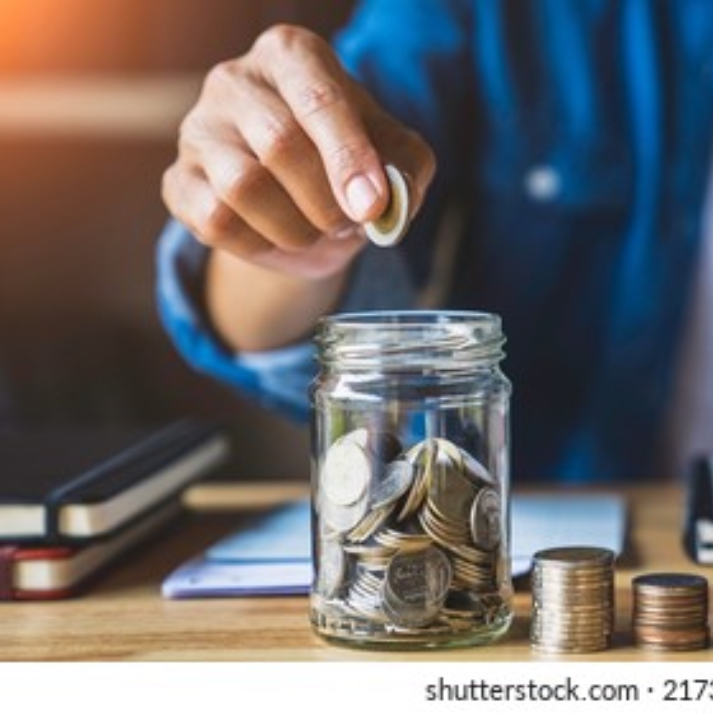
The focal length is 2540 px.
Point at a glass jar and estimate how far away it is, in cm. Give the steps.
Position in the image: (411, 480)
Endpoints: (411, 311), (411, 648)
Apparent size = 648 - 311 = 337 px
Physical size ≈ 13.0 cm
Distance = focal length * physical size / apparent size = 2540 * 13.0 / 337 = 98.0 cm
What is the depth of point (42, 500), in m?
1.08
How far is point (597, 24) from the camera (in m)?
1.55
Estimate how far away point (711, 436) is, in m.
1.60
